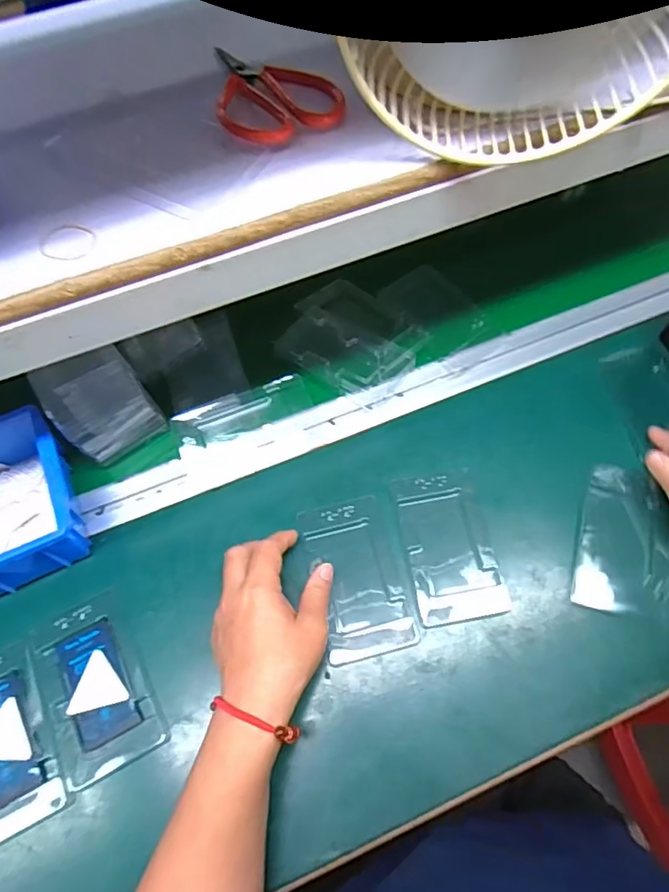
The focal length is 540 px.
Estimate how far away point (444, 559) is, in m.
0.46
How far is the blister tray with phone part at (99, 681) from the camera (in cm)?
41.7
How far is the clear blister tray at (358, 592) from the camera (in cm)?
45.0
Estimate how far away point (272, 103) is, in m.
0.37
